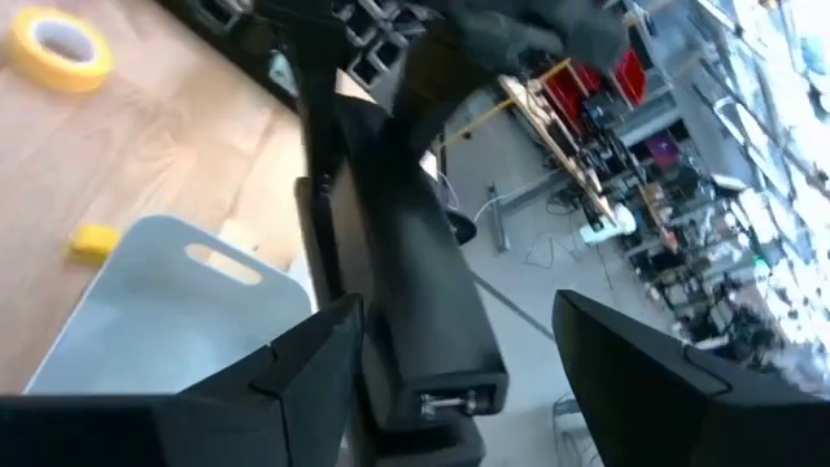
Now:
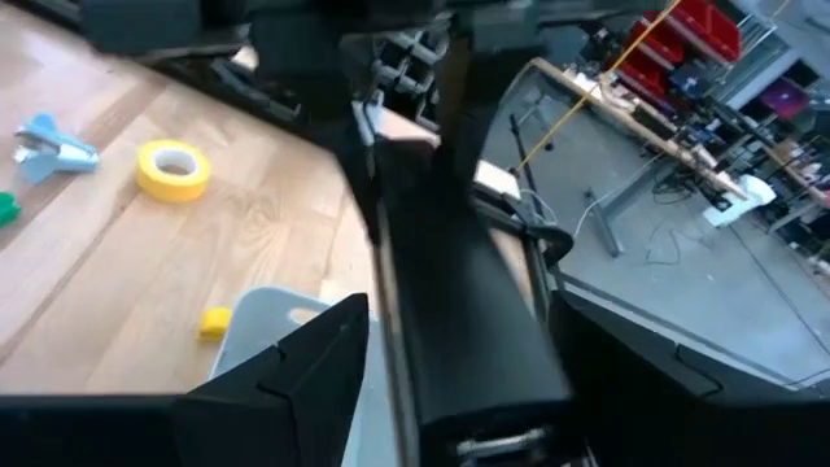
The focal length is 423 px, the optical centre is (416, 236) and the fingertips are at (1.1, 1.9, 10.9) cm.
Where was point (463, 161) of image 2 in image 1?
[420, 139]
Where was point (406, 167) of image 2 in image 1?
[360, 127]
